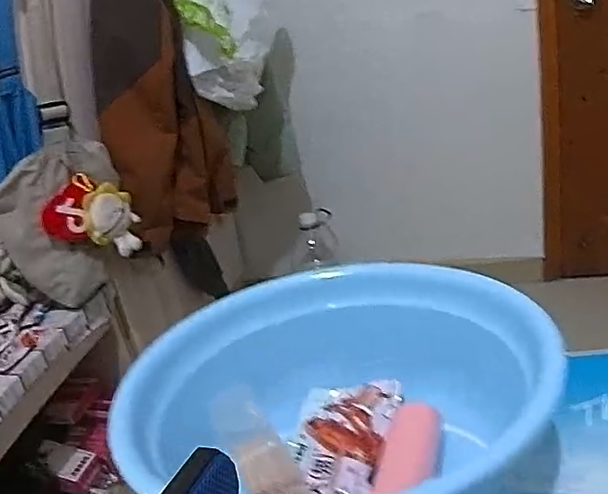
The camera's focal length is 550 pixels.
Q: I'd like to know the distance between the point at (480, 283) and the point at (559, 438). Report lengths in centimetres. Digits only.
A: 11.9
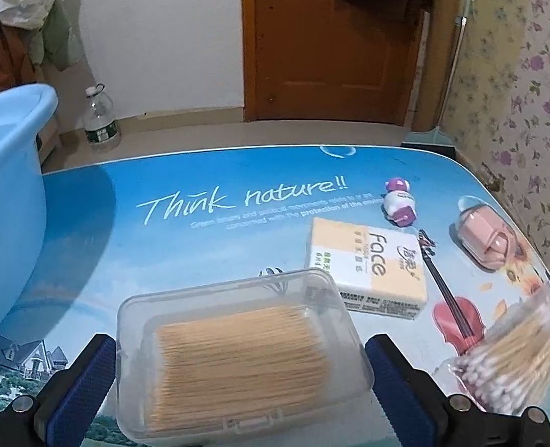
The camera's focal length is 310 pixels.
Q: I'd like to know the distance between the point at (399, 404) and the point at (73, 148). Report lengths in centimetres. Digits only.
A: 175.0
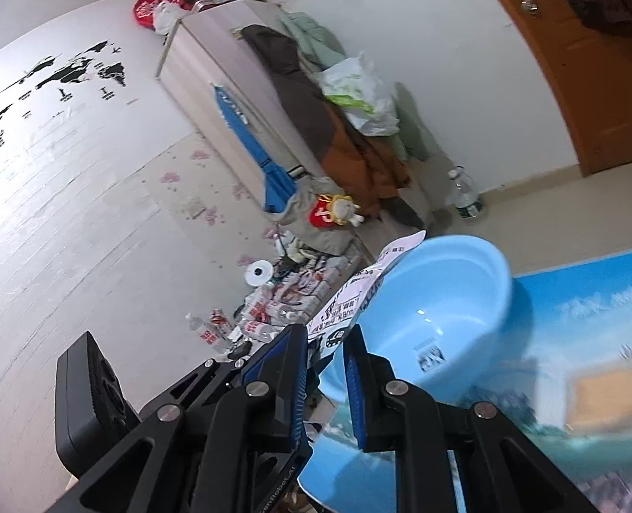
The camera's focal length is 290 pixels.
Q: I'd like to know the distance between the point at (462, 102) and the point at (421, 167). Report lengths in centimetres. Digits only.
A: 50.4
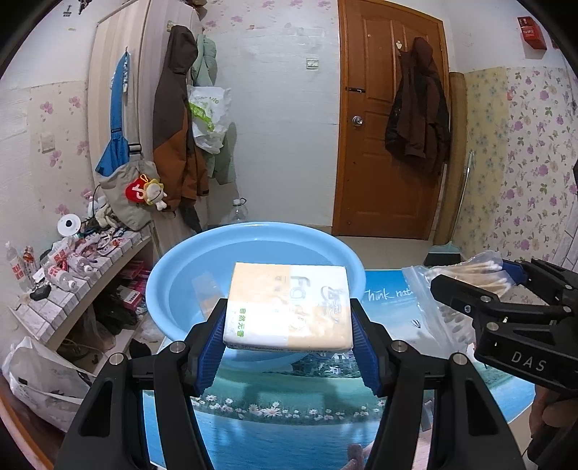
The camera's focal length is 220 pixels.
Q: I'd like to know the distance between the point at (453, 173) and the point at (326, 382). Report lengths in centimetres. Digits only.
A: 174.0
